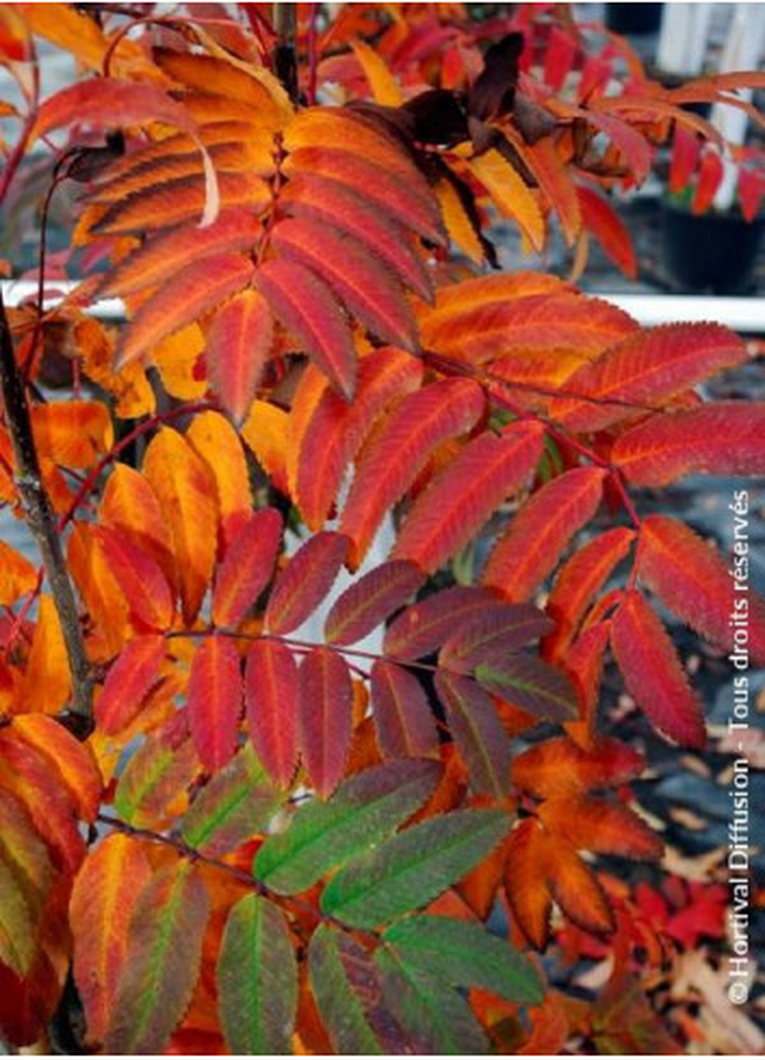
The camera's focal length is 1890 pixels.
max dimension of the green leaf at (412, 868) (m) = 0.048
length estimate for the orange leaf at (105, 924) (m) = 0.051
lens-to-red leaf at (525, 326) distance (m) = 0.492
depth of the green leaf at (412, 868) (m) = 0.447
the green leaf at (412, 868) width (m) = 0.017
